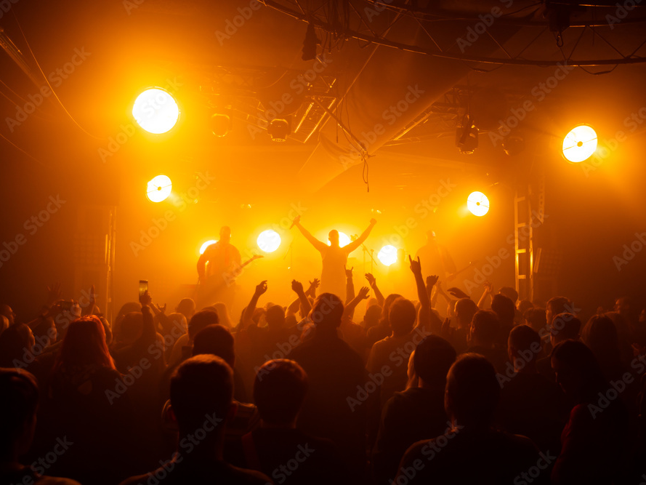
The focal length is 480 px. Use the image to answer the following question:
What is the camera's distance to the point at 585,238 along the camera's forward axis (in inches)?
366

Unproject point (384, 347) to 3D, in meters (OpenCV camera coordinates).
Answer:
(0.43, 0.74, 3.34)

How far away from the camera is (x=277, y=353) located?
12.5 feet

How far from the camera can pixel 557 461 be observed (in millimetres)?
2242

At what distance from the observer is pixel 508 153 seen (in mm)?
8233

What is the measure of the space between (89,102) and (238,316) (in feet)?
23.2

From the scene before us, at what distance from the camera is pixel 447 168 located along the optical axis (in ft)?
41.4

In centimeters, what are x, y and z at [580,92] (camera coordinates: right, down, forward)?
(436, -254, 798)

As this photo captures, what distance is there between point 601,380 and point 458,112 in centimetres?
639

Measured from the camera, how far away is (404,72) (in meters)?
4.67

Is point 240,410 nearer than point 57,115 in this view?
Yes

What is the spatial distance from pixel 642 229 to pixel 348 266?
808 cm

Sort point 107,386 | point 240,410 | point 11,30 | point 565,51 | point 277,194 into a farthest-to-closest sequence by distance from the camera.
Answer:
point 277,194
point 565,51
point 11,30
point 107,386
point 240,410

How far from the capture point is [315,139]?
1057 cm

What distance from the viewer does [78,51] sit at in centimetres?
573

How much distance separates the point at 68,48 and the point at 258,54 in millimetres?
2622

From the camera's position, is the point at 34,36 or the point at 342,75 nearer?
the point at 34,36

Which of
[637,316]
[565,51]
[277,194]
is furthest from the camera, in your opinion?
[277,194]

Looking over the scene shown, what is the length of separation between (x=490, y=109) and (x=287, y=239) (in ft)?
28.7

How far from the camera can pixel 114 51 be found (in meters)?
6.46

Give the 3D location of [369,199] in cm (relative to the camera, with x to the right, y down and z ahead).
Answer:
(145, -133, 1473)

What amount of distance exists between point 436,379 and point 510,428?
0.60m

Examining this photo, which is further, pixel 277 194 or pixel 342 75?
pixel 277 194
